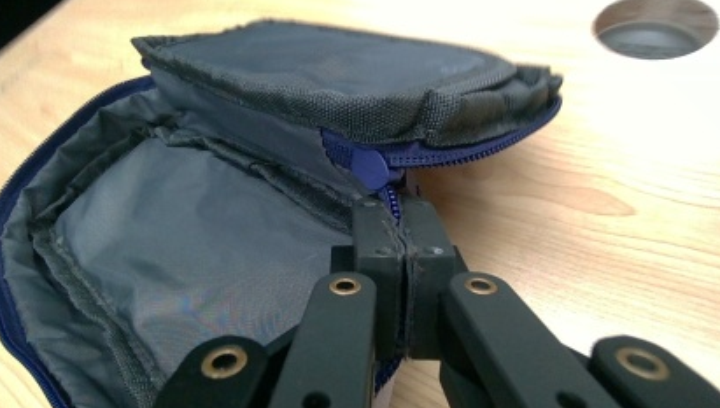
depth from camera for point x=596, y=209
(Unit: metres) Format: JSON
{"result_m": 0.146}
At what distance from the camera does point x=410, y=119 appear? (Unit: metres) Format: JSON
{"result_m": 0.094}
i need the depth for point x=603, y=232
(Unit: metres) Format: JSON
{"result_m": 0.140}
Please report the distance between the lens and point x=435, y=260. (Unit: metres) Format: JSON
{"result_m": 0.078}
